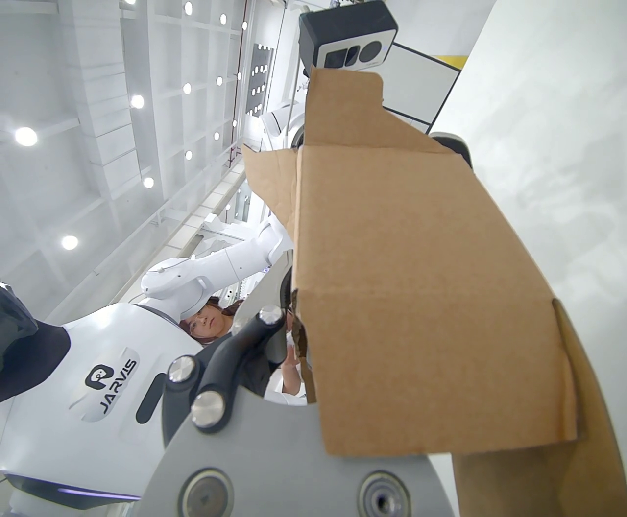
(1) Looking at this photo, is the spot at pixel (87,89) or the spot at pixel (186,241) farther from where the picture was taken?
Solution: spot at pixel (186,241)
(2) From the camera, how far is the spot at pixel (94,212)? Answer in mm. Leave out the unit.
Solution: 4088
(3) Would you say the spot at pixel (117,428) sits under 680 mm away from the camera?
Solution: yep
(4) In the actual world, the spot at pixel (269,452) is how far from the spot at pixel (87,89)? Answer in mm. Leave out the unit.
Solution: 5448
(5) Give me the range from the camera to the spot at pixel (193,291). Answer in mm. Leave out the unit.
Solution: 531
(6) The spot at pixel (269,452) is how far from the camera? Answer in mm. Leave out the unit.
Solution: 49
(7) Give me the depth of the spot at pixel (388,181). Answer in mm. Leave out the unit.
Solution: 96
